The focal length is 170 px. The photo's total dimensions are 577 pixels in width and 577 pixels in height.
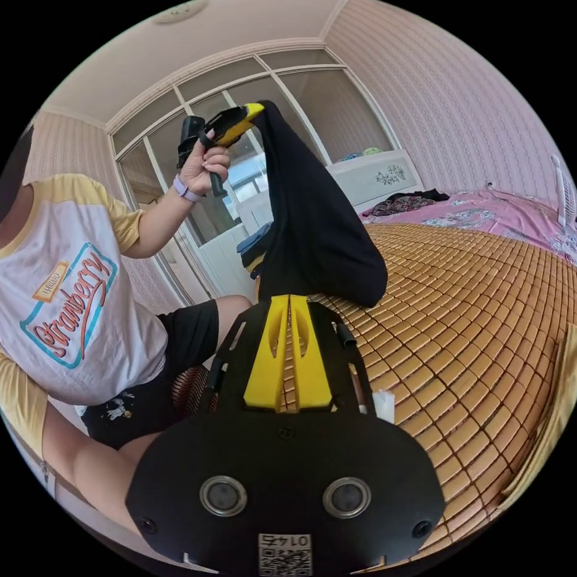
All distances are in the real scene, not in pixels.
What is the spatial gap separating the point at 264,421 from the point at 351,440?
0.093ft

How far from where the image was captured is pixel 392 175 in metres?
1.70

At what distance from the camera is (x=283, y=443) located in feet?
0.13

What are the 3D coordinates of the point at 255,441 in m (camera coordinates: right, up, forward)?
(-0.010, -0.046, 0.039)

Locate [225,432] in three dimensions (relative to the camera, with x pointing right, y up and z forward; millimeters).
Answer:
(-20, -45, 41)

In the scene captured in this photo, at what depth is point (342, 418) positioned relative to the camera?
0.04 m

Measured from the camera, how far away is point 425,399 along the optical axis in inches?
5.36

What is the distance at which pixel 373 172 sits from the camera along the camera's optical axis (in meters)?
1.68

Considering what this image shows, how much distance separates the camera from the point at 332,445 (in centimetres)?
3.8

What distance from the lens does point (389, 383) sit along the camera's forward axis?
0.18 m

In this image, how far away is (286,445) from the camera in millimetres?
38

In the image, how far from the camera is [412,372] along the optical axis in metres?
0.17

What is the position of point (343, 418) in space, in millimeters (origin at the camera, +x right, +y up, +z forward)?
(18, -43, 45)
